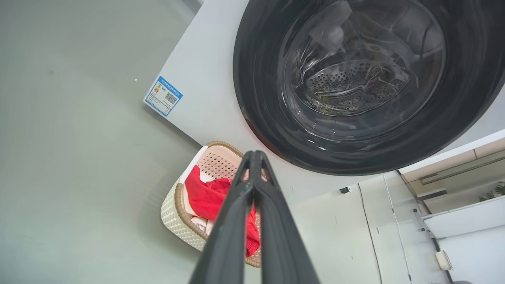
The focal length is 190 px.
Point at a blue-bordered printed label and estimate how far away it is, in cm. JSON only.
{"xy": [163, 98], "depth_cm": 50.6}
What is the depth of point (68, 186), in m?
0.366
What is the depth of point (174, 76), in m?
0.458
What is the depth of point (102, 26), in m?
0.574
